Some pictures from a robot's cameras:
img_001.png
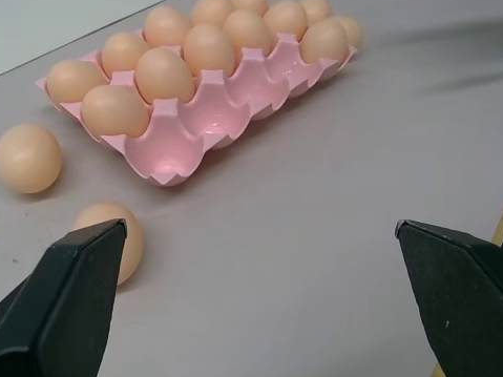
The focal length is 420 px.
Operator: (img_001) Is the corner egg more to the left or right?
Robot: Left.
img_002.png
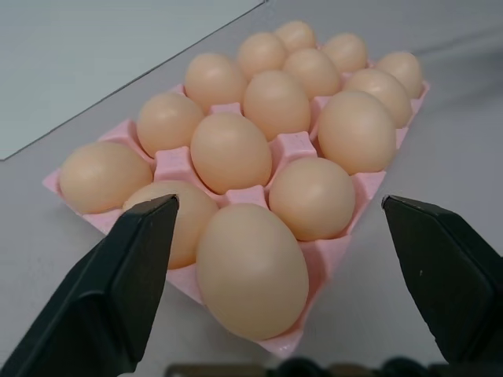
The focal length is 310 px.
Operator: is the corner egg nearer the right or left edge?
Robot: Right.
